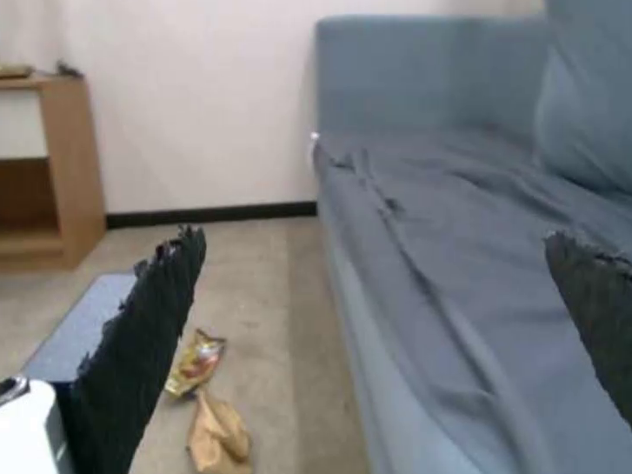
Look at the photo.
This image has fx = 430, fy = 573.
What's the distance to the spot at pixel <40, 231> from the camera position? Its depth is about 146.8 centimeters.
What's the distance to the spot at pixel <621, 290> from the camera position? Its depth is about 9.2 centimeters.
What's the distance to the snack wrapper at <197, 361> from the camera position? Its depth is about 95.6 centimeters.
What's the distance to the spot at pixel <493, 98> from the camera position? Its depth is about 147.3 centimeters.
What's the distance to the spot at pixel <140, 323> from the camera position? Its depth is about 9.1 centimeters.
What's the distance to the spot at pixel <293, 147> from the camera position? Its depth is about 170.4 centimeters.
